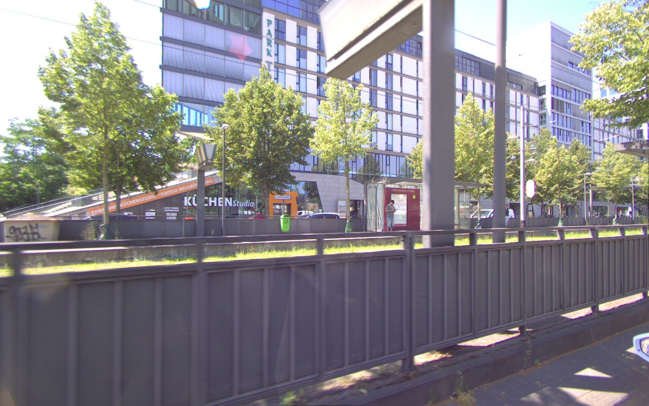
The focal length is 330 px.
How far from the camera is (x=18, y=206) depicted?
5090 centimetres

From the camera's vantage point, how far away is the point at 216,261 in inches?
359

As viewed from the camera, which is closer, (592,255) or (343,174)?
(592,255)

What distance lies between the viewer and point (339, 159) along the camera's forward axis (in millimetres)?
16968

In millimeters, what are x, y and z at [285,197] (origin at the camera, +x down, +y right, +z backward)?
(-812, -4337, -34635)

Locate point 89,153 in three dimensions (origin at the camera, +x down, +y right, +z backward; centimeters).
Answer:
(-309, -1475, -2065)

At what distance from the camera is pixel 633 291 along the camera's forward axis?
15.3 feet

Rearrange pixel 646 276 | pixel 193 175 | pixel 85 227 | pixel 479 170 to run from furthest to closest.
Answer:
pixel 193 175, pixel 85 227, pixel 646 276, pixel 479 170

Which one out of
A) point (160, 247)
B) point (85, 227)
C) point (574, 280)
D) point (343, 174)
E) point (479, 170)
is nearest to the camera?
point (479, 170)

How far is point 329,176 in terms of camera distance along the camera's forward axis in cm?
4463

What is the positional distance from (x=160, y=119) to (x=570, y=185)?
5265cm

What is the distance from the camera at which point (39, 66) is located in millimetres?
1785

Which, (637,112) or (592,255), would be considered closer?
(592,255)

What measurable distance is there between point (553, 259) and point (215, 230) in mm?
12513

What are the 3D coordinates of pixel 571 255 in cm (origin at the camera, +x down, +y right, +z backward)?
(52, 265, -361)

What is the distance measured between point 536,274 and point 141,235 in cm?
1292

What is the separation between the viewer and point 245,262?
29.1ft

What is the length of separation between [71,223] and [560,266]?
42.2ft

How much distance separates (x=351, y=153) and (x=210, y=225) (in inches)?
281

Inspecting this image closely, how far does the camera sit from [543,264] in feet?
10.8

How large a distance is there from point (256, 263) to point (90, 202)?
114 feet

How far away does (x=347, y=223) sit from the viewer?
17082mm
